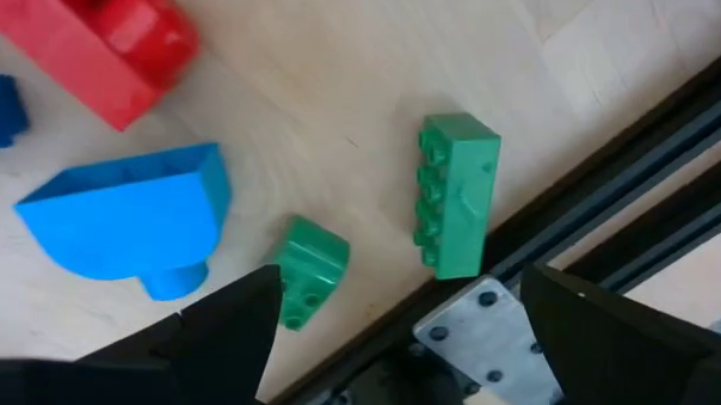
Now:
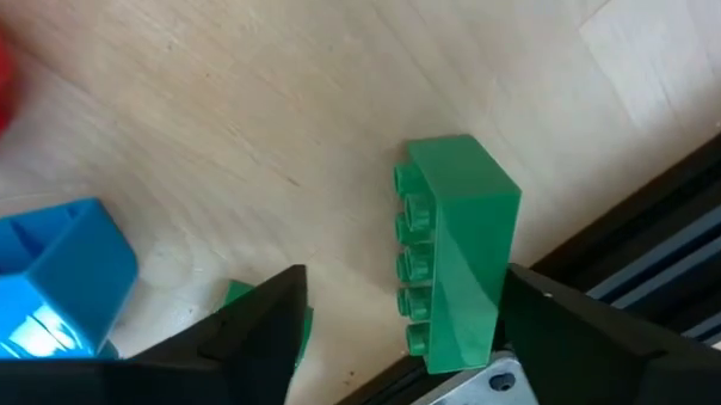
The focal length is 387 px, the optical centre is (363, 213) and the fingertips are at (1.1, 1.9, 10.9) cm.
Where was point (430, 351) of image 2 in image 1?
[440, 261]
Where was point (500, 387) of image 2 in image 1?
[486, 302]
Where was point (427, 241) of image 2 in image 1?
[441, 177]
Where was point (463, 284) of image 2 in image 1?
[464, 206]
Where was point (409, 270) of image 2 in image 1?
[428, 197]
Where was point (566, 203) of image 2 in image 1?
[532, 170]
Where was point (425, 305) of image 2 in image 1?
[438, 224]
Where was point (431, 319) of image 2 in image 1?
[442, 235]
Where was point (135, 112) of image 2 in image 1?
[258, 86]
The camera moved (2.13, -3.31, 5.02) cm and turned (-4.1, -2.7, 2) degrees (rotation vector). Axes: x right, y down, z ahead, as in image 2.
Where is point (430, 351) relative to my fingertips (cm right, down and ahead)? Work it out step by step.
In image 1: (440, 261)
Lens distortion: small
Without the rotation = (440, 261) rotated by (4.1, 2.7, -2) degrees = (460, 230)
Disparity in y = 230 − 351 = -121 px
Pixels from centre = 230 − 213 = 17 px
Depth = (focal length × move down − pixels from centre × move ahead) ÷ disparity = (387 × (-3.31) − 17 × 5.02) ÷ (-121) = (-1280.97 − 85.34) ÷ (-121) = -1366.31 ÷ (-121) = 11.3 cm
Right of the camera = (x − centre x) × depth ÷ focal length = (430 − 363) × 11.3 ÷ 387 = 2.0 cm
Down from the camera = (y − centre y) × depth ÷ focal length = (351 − 213) × 11.3 ÷ 387 = 4.0 cm
Offset = (right, down, depth) − fingertips = (2.0, 4.0, 11.3) − (1.1, 1.9, 10.9) = (0.9, 2.1, 0.4) cm
Would closing now pinch that exact spot? no
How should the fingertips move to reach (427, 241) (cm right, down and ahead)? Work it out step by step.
In image 1: (441, 177)
Lens distortion: small
Without the rotation = (441, 177) rotated by (4.1, 2.7, -2) degrees = (459, 145)
Disparity in y = 145 − 241 = -96 px
Pixels from centre = 145 − 213 = -68 px
Depth = (focal length × move down − pixels from centre × move ahead) ÷ disparity = (387 × (-3.31) − (-68) × 5.02) ÷ (-96) = (-1280.97 − (-341.36)) ÷ (-96) = -939.61 ÷ (-96) = 9.8 cm
Right of the camera = (x − centre x) × depth ÷ focal length = (427 − 363) × 9.8 ÷ 387 = 1.6 cm
Down from the camera = (y − centre y) × depth ÷ focal length = (241 − 213) × 9.8 ÷ 387 = 0.7 cm
Offset = (right, down, depth) − fingertips = (1.6, 0.7, 9.8) − (1.1, 1.9, 10.9) = (0.5, -1.2, -1.1) cm
Would closing now pinch that exact spot? maybe
